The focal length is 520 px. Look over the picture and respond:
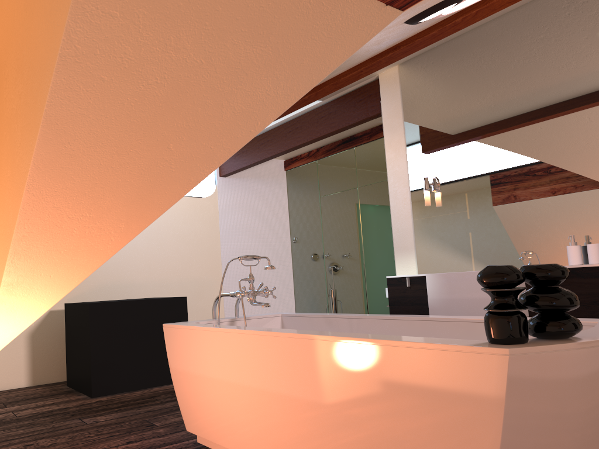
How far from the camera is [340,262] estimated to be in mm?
6188

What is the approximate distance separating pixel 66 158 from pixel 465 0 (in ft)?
5.41

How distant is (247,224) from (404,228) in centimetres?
294

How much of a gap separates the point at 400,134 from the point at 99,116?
312cm

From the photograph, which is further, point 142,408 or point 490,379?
point 142,408

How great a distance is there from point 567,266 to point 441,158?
1358mm

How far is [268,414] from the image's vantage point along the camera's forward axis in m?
2.11

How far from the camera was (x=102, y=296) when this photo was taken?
5.41m

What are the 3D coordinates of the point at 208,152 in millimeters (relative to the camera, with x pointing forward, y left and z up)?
(1590, 279, 283)

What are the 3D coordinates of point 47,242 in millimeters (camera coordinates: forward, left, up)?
(1672, 812, 9)

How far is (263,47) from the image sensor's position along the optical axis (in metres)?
1.34

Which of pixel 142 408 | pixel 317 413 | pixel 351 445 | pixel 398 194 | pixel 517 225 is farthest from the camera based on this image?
pixel 398 194

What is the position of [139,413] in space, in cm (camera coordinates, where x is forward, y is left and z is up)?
(361, 111, -117)

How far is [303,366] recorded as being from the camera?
75.0 inches

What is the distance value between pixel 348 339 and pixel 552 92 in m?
2.34

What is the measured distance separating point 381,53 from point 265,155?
288 centimetres

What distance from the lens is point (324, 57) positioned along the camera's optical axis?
1441 millimetres

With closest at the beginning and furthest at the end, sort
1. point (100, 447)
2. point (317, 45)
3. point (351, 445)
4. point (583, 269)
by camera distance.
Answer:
1. point (317, 45)
2. point (351, 445)
3. point (583, 269)
4. point (100, 447)

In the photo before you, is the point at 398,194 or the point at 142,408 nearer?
the point at 142,408

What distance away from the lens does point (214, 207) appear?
20.8 ft

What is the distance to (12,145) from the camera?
159 centimetres

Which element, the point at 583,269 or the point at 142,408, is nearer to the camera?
the point at 583,269

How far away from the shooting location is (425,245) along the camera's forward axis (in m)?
3.87
